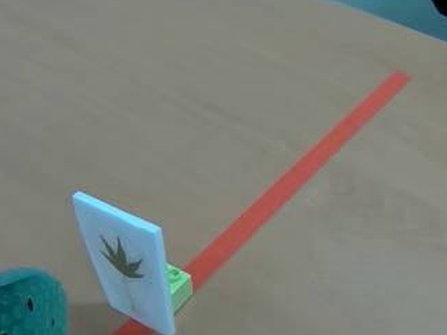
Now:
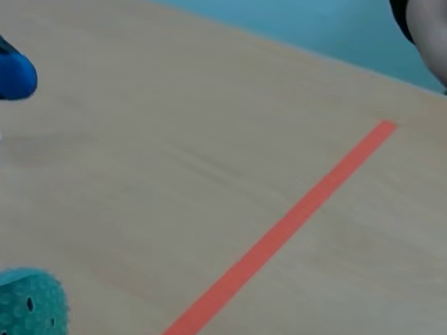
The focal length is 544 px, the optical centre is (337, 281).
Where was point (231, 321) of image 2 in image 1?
[235, 276]
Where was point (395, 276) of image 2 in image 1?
[405, 234]
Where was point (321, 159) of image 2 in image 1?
[330, 110]
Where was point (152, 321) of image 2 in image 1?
hidden
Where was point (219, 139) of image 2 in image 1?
[223, 85]
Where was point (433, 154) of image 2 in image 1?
out of view
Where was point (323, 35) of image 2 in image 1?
out of view
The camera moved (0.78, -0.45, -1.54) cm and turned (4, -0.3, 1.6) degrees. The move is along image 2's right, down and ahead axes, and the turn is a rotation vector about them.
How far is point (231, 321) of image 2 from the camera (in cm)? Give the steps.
In image 1: (235, 276)
Lens distortion: small
With the camera's turn undone = (235, 276) rotated by (-4, 0.3, -1.6) degrees = (238, 317)
Disparity in x = 238 - 231 = 7 px, too small to triangulate
Estimated depth ≈ 40.9 cm
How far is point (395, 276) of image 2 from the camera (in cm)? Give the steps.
In image 1: (405, 234)
Lens distortion: small
With the camera's turn undone = (405, 234) rotated by (-4, 0.3, -1.6) degrees = (407, 270)
Disparity in x = 407 - 395 = 12 px
Pixels from centre = 407 - 337 = 70 px
Depth = (focal length × move right - pixels from centre × move ahead) / disparity = (544 × 0.78 - 70 × (-1.54)) / 12 = (424.32 - (-107.8)) / 12 = 532.12 / 12 = 44.3 cm
